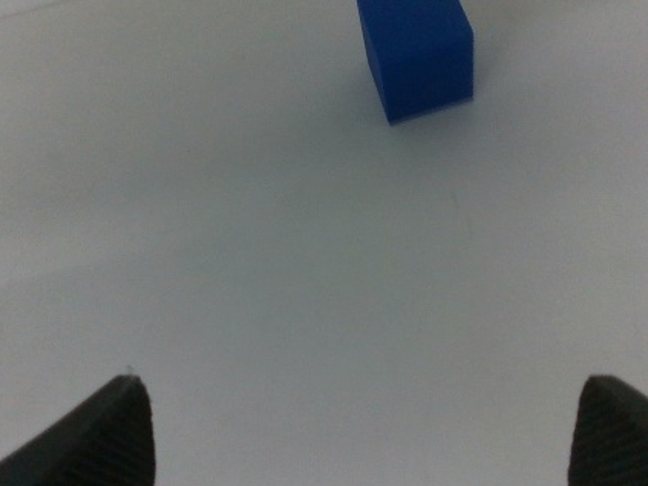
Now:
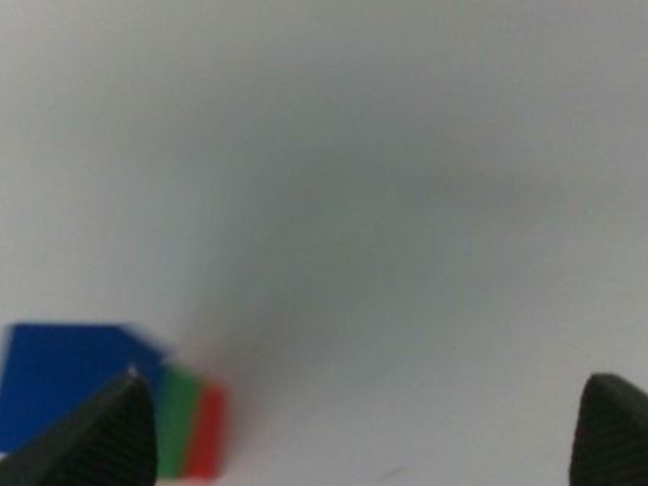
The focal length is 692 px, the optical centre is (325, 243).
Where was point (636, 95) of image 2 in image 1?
[289, 22]
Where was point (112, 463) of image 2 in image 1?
on the gripper
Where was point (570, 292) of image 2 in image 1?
[251, 226]
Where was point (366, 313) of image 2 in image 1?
[41, 317]
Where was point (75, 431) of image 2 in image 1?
on the gripper
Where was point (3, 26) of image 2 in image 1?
out of view
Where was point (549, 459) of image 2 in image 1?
[252, 405]
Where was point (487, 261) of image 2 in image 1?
[164, 223]
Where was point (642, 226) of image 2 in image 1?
[313, 141]
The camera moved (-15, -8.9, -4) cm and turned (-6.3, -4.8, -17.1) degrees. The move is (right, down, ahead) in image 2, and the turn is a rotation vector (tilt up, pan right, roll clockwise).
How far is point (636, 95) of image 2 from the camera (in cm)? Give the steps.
Same point in image 1: (289, 22)
Lens distortion: small
Without the rotation = (289, 22) rotated by (6.3, 4.8, 17.1) degrees = (427, -57)
Disparity in x = 427 - 636 = -209 px
Pixels from centre = 427 - 325 = 102 px
Depth = (focal length · move right - pixels from centre · move ahead) / disparity = (692 · (-15) - 102 · (-4)) / (-209) = (-10380 - (-408)) / (-209) = -9972 / (-209) = 47.7 cm
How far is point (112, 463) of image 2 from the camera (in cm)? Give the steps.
Same point in image 1: it moves with the camera, so can't triangulate
Depth by eye ≈ 10.1 cm
